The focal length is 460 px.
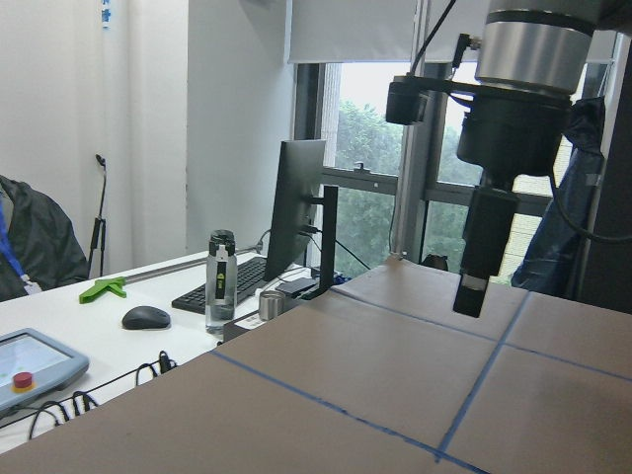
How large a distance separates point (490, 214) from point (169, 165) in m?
2.228

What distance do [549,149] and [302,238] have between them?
0.926 meters

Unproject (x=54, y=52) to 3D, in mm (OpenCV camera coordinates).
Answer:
(-1374, -982, 2402)

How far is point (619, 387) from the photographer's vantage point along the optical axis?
76.8cm

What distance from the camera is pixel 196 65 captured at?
2276 millimetres

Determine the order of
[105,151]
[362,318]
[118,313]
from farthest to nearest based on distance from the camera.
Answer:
[105,151] > [118,313] > [362,318]

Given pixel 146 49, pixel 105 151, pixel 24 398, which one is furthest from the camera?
pixel 105 151

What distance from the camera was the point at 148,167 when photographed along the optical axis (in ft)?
8.005

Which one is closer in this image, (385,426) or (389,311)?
(385,426)

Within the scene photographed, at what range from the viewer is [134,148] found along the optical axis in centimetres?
246.1

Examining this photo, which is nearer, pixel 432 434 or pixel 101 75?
pixel 432 434

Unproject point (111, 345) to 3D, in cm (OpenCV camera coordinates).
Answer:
(-42.9, 22.1, 95.9)

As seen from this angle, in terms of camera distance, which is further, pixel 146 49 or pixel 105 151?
pixel 105 151

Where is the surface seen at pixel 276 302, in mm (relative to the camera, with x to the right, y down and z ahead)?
(-87, 138, 1009)

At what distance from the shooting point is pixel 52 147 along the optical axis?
8.119 feet

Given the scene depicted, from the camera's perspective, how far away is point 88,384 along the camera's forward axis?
81.3cm

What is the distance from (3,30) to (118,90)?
572 millimetres

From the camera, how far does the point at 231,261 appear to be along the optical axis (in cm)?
103.0

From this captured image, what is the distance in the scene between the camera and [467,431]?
622 millimetres

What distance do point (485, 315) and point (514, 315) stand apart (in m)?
0.076

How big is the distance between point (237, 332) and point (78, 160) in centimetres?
212.9

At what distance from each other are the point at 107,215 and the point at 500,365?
2313 mm

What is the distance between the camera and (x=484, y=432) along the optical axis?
623mm
